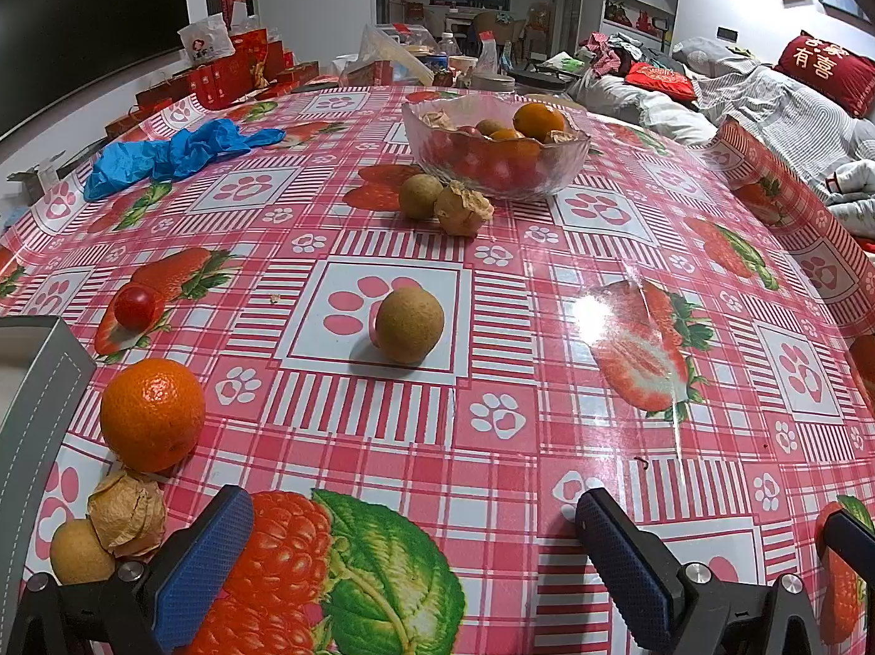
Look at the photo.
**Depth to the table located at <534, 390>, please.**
13.9 centimeters

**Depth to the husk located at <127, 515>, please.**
8.7 centimeters

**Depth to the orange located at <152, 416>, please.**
9.7 centimeters

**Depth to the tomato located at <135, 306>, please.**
15.0 centimeters

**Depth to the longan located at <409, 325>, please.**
13.1 centimeters

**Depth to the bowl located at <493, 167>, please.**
20.2 centimeters

